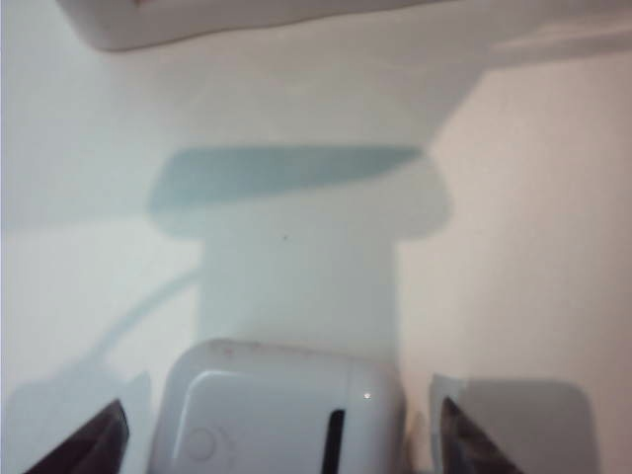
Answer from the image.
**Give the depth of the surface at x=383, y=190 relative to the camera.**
I'd say 12.9 cm.

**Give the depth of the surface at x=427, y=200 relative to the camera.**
I'd say 12.8 cm.

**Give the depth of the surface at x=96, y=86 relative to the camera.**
I'd say 13.9 cm.

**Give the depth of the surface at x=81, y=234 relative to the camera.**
I'd say 12.8 cm.

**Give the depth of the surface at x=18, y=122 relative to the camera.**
I'd say 13.7 cm.

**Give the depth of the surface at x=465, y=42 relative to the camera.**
I'd say 14.0 cm.

